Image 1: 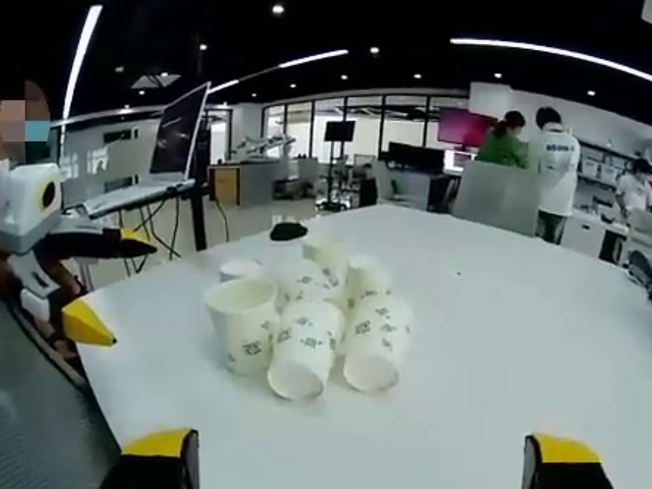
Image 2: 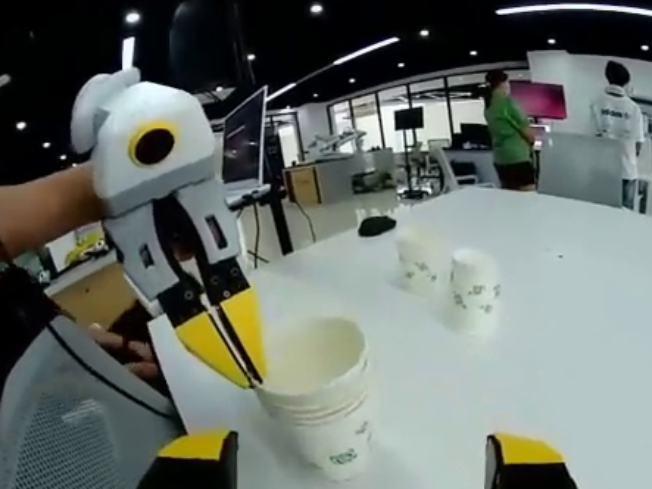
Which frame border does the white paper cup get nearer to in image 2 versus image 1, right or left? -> right
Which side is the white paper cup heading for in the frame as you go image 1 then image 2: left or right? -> right
